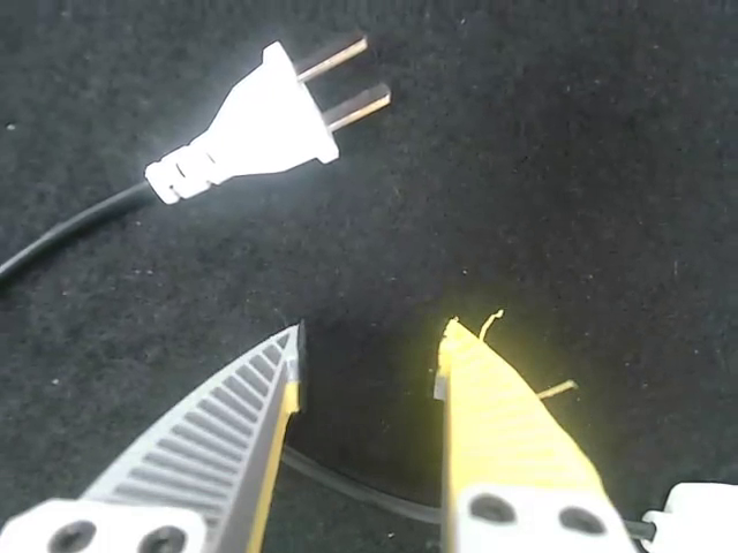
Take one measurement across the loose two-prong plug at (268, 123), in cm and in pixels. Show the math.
Real span ≈ 2.1 cm
Endpoints: (232, 87), (306, 161)
Apparent span = sqrt((306 - 232)^2 + (161 - 87)^2) = 105 px
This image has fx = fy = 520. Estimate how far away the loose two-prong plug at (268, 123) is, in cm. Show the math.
Depth = focal length * real span / apparent span = 520 * 2.1 / 105 = 10.4 cm
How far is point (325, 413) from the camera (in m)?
0.133
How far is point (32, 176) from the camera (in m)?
0.114
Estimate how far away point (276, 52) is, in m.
0.103
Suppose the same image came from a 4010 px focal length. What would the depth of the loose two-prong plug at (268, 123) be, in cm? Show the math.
Depth = focal length * real span / apparent span = 4010 * 2.1 / 105 = 80.2 cm
